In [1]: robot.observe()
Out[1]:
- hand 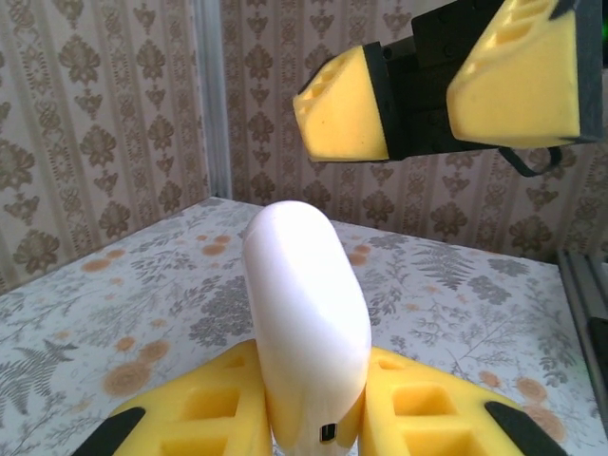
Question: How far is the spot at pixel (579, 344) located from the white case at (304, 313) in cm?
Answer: 51.1 cm

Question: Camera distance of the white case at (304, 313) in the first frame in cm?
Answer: 5.9 cm

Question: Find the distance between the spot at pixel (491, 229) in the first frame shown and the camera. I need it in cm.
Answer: 68.3 cm

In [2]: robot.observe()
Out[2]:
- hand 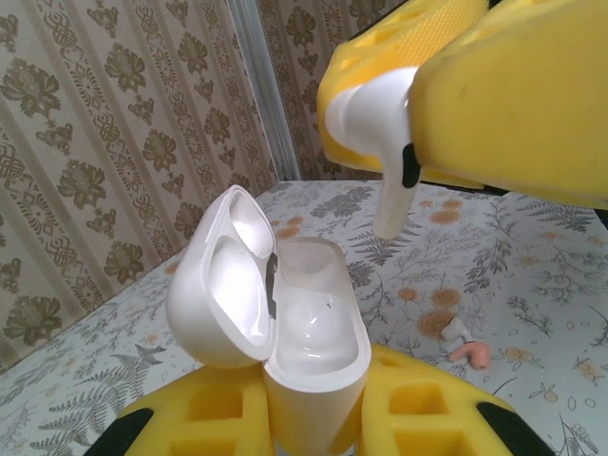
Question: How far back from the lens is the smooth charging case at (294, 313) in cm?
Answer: 8.1 cm

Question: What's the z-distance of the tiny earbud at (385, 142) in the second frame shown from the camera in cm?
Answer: 6.0 cm

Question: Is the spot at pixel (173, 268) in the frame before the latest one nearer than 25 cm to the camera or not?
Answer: no

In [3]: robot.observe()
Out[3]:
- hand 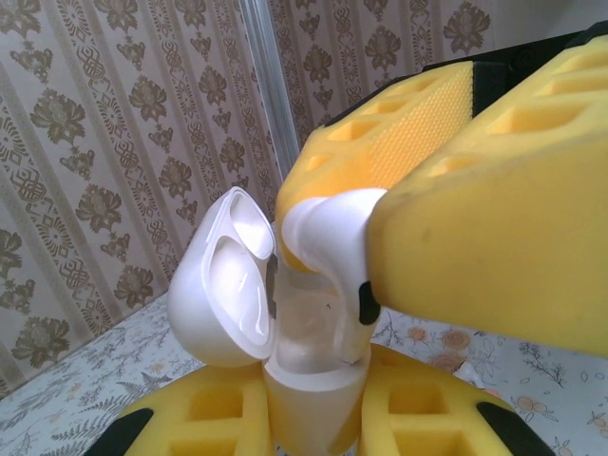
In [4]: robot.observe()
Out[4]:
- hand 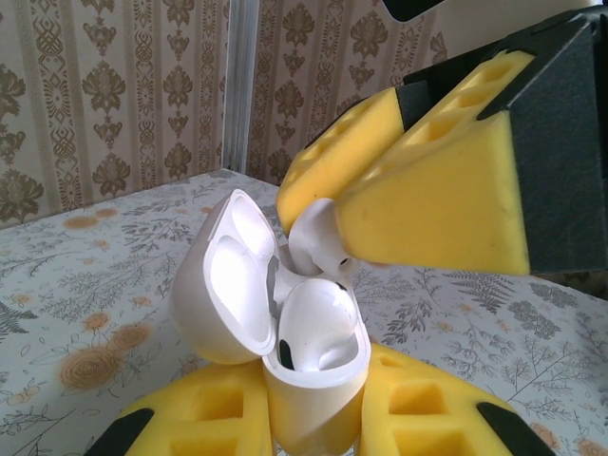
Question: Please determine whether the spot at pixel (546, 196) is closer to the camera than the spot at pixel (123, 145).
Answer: yes

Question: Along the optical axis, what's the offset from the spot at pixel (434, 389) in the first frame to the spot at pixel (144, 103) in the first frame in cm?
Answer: 63.0 cm

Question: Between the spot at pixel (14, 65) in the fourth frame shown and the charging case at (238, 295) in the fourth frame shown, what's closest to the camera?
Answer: the charging case at (238, 295) in the fourth frame shown

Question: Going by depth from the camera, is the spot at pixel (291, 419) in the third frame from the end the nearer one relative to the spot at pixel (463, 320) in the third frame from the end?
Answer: yes

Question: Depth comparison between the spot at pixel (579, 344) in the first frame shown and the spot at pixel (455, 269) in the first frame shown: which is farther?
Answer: the spot at pixel (455, 269) in the first frame shown

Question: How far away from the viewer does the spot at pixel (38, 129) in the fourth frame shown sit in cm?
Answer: 48.7 cm

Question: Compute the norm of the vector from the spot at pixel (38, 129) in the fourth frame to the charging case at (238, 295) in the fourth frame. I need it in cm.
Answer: 56.1 cm

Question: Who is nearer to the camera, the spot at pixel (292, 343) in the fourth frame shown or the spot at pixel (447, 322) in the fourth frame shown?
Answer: the spot at pixel (292, 343) in the fourth frame shown

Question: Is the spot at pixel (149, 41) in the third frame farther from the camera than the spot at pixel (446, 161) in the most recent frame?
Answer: yes

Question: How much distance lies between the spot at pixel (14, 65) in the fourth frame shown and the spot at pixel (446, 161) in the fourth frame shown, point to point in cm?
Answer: 56.4 cm

